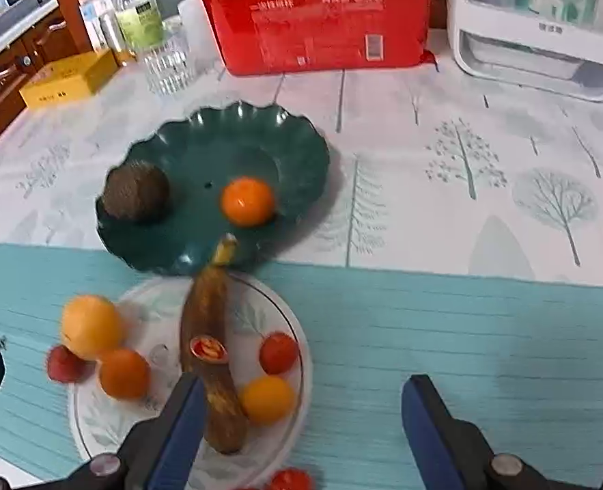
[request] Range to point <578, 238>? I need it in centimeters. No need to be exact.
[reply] roughly 33cm
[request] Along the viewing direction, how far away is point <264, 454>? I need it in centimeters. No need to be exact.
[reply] roughly 25cm
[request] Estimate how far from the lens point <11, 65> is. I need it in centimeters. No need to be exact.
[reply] roughly 127cm
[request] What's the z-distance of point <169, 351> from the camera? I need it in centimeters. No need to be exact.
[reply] roughly 31cm
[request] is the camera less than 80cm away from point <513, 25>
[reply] yep
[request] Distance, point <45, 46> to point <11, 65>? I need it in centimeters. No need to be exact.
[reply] roughly 22cm
